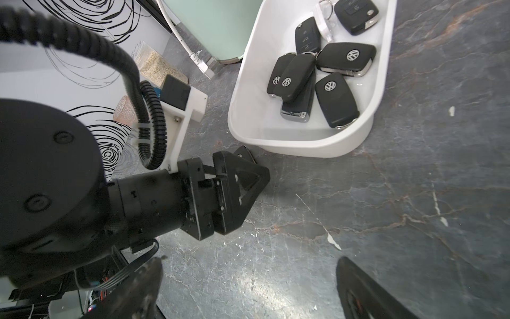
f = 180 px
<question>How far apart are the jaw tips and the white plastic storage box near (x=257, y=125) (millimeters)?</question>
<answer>Approximately 193 mm.</answer>
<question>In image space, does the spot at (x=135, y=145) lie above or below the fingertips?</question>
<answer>Above.</answer>
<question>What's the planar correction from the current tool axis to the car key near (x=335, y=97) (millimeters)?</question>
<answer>96 mm right, 55 mm up.</answer>
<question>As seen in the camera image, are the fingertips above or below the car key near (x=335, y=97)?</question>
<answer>Below.</answer>
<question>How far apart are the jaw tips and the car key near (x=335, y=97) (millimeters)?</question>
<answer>Approximately 186 mm.</answer>
